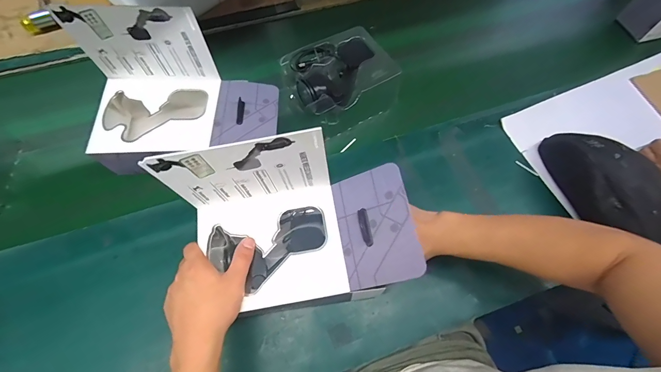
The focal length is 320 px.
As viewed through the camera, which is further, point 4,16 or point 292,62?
point 4,16

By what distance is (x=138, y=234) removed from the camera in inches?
21.26

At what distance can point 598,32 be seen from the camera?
2.691 feet

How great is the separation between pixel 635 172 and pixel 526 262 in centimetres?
28.7

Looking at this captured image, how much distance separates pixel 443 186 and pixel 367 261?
0.804 ft

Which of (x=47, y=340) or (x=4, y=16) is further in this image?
(x=4, y=16)

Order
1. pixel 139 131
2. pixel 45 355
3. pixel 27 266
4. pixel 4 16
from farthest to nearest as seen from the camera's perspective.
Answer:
pixel 4 16 → pixel 139 131 → pixel 27 266 → pixel 45 355

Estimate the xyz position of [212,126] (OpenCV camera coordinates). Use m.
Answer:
(-0.194, -0.098, 0.526)

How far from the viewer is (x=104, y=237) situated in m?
0.54

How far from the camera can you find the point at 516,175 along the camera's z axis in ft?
1.97

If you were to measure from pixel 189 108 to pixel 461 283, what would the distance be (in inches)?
23.36

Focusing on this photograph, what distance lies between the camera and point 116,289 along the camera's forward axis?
1.636 ft

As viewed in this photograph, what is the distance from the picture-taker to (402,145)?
612 millimetres

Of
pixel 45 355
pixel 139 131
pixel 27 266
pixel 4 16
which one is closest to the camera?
pixel 45 355

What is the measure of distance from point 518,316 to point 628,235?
961mm

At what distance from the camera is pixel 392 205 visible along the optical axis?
1.338 ft

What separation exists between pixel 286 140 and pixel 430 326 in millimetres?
364

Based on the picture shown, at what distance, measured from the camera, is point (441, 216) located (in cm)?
45.3

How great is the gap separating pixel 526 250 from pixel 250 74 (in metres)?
0.75

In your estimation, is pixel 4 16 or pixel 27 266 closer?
pixel 27 266

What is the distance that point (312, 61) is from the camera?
0.62 metres

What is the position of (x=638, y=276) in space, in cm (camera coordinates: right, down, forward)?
(33.6, 9.8, 34.8)

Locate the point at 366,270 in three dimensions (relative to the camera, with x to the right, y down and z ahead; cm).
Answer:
(4.7, 10.9, 40.8)
